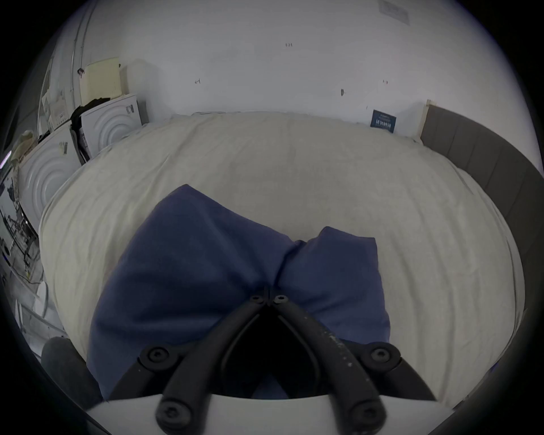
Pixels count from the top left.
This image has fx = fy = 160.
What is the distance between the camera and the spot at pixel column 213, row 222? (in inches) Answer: 4.6 in
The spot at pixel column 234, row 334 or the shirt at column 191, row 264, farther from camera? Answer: The shirt at column 191, row 264
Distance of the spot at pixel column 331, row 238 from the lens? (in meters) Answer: 0.123 m
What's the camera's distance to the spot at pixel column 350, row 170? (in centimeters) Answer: 25.1 cm
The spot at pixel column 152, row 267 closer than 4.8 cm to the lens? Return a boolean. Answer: False
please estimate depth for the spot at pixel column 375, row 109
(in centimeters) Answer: 72.3 cm
